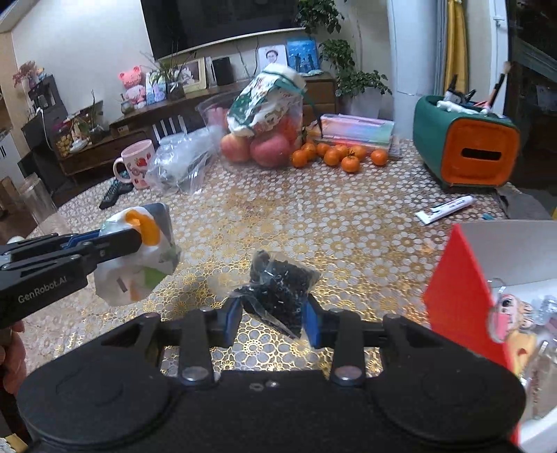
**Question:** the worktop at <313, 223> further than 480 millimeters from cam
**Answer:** No.

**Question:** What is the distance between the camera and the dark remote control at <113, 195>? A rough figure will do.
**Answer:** 541 millimeters.

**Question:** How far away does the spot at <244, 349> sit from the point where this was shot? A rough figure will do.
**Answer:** 248 millimeters.

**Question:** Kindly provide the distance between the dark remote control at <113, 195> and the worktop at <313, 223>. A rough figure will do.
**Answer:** 481 millimeters.

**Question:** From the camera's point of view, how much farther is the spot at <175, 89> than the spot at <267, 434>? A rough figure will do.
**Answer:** 1442 millimeters.

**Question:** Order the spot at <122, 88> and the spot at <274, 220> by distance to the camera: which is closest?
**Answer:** The spot at <274, 220>.

